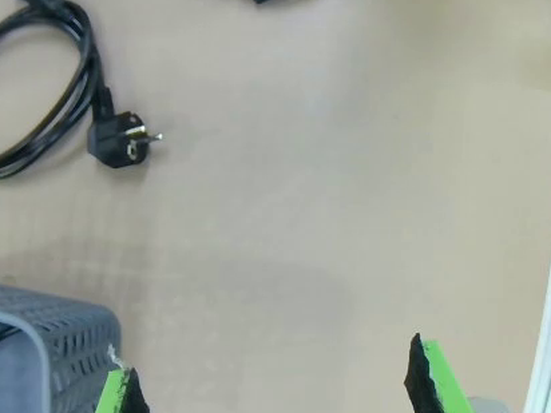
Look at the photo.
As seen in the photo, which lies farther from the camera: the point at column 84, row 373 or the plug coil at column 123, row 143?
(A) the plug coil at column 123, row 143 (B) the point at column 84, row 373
(A) the plug coil at column 123, row 143
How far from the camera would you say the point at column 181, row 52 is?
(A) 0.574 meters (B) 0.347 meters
(B) 0.347 meters
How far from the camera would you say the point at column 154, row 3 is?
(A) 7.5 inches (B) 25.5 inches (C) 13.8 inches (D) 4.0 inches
(C) 13.8 inches
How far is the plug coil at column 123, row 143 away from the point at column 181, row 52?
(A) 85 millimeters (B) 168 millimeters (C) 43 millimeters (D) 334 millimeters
(A) 85 millimeters
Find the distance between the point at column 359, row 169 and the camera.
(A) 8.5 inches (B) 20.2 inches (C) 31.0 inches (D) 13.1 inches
(D) 13.1 inches
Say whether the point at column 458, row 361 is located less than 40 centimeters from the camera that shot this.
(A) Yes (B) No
(A) Yes
